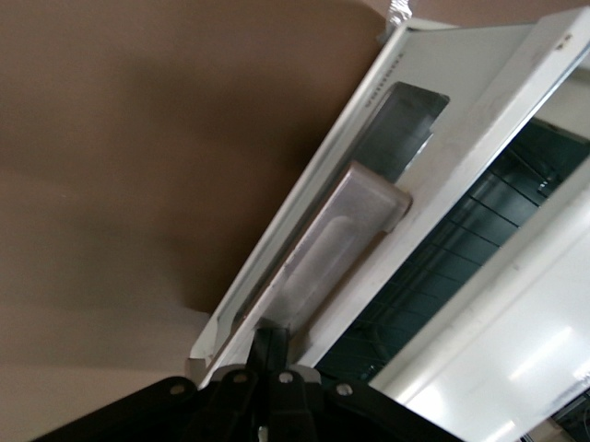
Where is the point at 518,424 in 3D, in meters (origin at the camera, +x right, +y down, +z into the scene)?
(0.163, 0.151, 0.261)

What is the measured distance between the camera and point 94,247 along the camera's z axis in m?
0.30

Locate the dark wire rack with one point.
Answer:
[442, 266]

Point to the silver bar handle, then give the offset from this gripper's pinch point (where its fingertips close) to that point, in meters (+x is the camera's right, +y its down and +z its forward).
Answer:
(341, 240), offset (0.028, -0.045, -0.001)

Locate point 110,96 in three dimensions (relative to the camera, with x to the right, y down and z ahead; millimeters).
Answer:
(-127, -84, 237)

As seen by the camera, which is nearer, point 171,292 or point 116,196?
point 116,196

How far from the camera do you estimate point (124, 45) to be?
0.22 meters

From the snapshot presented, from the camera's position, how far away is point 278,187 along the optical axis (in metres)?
0.32

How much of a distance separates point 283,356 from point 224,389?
0.03 m

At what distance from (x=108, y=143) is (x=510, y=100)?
24.8 centimetres

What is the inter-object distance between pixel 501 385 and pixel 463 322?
0.08 metres

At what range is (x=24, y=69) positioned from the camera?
0.21 m

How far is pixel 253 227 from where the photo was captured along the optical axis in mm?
339

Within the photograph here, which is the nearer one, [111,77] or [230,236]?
[111,77]

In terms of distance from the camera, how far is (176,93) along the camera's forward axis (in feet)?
0.82

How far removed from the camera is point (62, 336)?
0.34 m

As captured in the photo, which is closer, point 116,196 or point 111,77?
point 111,77

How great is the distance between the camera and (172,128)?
263 mm

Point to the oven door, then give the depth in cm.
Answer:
[461, 101], 17.1 cm

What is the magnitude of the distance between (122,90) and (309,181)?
149mm
